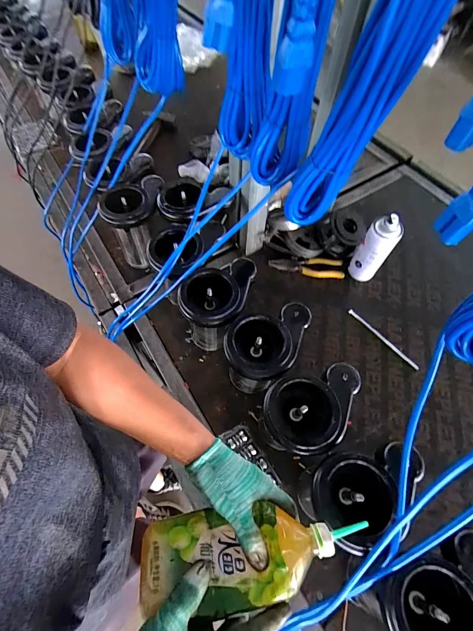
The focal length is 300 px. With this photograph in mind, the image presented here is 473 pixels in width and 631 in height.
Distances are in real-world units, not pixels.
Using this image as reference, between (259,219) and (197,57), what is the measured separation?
35.62 inches

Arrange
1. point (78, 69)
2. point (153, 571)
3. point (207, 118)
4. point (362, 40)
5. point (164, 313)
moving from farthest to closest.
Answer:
point (207, 118) → point (78, 69) → point (164, 313) → point (153, 571) → point (362, 40)

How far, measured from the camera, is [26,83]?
1.043 metres

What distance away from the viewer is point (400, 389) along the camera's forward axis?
65.4 cm

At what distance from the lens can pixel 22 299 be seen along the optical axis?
28.9 cm

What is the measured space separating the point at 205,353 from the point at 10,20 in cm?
137.8

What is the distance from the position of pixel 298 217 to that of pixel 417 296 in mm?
518

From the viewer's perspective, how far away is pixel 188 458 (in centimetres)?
37.1

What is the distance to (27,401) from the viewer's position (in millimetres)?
256

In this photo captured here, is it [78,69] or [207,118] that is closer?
[78,69]

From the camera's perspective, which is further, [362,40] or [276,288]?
[276,288]

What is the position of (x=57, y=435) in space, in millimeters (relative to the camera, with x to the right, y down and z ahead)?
(-175, 117, 278)

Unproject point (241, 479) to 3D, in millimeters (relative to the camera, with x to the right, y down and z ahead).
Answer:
(5, 198, 354)

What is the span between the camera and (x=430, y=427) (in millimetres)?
627

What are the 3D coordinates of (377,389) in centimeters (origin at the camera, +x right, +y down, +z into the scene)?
(30.3, 16.3, 66.1)

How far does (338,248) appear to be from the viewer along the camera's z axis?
79.6 centimetres

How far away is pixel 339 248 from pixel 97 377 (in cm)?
66.4

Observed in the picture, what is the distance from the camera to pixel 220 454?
1.204 ft

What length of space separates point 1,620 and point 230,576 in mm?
207

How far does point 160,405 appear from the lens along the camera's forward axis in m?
0.380

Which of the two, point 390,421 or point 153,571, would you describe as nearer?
point 153,571

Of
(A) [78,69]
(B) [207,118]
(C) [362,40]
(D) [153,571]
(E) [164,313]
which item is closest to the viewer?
(C) [362,40]

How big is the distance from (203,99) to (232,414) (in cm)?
99.1
